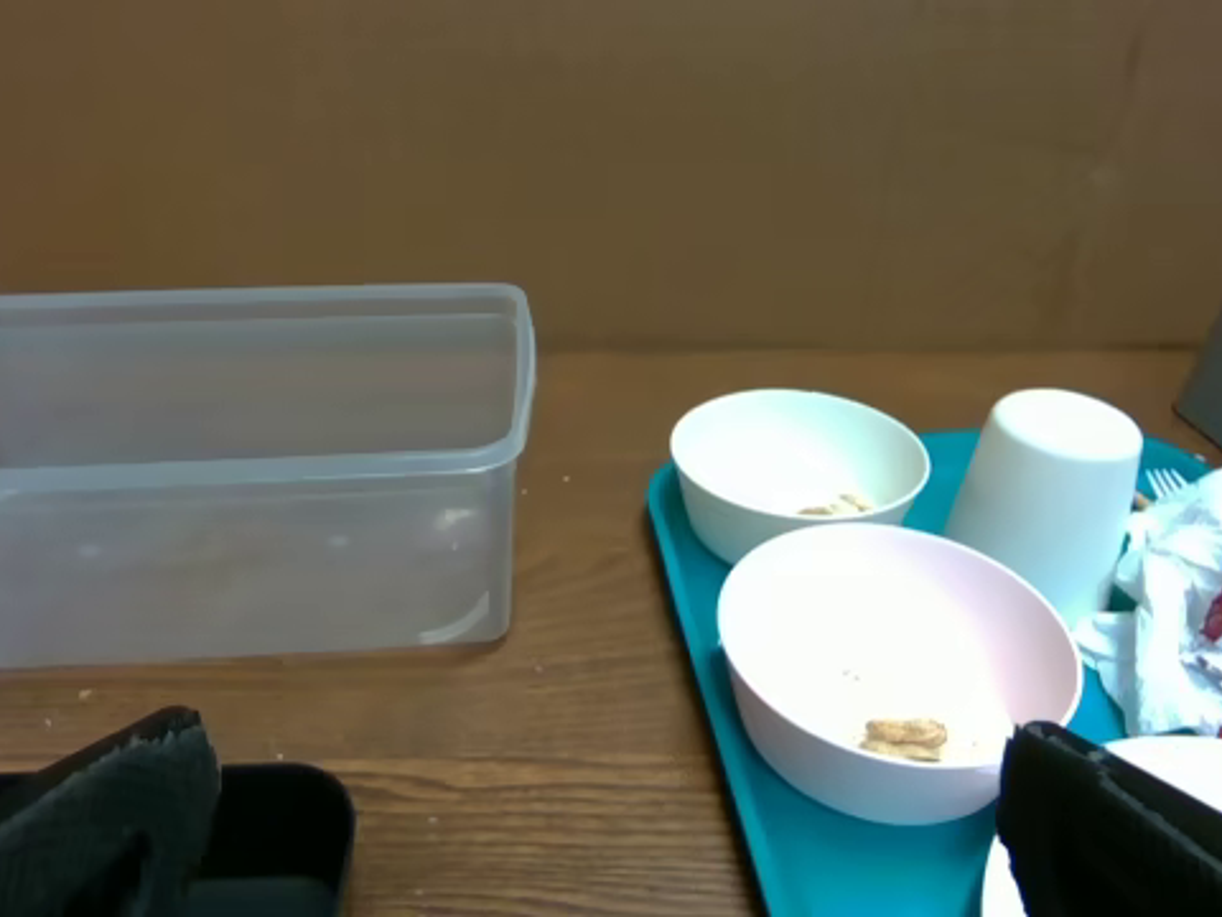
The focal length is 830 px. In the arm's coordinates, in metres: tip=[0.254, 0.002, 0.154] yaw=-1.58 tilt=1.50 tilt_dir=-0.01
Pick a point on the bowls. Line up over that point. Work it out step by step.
Bowls: at (800, 469)
Going straight down, the gripper lands: below the image
Error right in the image ≈ 0.103 m
Error up in the image ≈ 0.321 m
Image right, in the arm's axes = (cos(yaw), sin(yaw)) = (cos(-1.58), sin(-1.58)) = (-0.009, -1.000)
Image up, in the arm's axes = (-sin(yaw), cos(yaw)) = (1.000, -0.009)
Move = error right * image right + error up * image up = 0.103 * (-0.009, -1.000) + 0.321 * (1.000, -0.009) = (0.320, -0.106) m
Target = tip + move = (0.254, 0.002) + (0.320, -0.106) = (0.574, -0.104) m
Length of the move = sqrt(0.320^2 + (-0.106)^2) = 0.337 m
Lined up before the move (within 0.02 m)? 0.337 >= 0.02, so no
